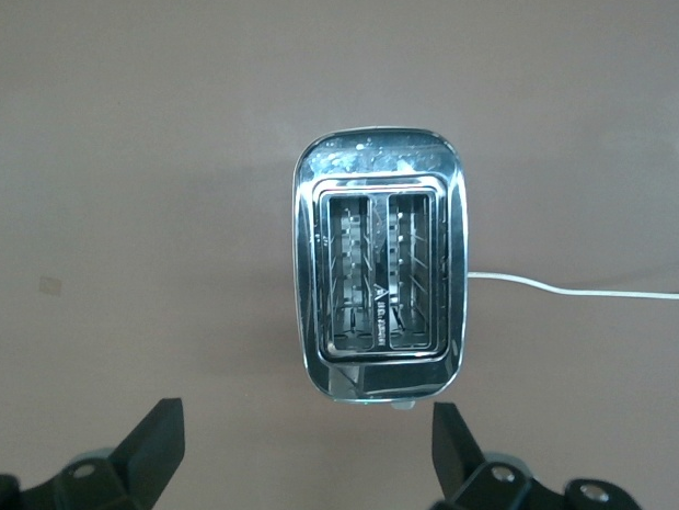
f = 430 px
What's the distance from my viewpoint to the point at (644,399)? (Unit: centimeters)
Answer: About 57.4 cm
How far back from the lens is the point at (306,280)? (Unit: centimeters)
Answer: About 37.9 cm
distance from camera to the point at (78,385)? (Unit: centimeters)
Answer: About 58.1 cm
the depth at the point at (365,460)? (Unit: centimeters)
Answer: About 59.1 cm
The point at (329,54): less than 39 cm from camera?
Answer: No
Depth reading at the point at (455,80)? (Unit: centimeters)
Answer: About 53.0 cm
Quick one: depth of the point at (146,260)? (Unit: centimeters)
Answer: About 56.1 cm
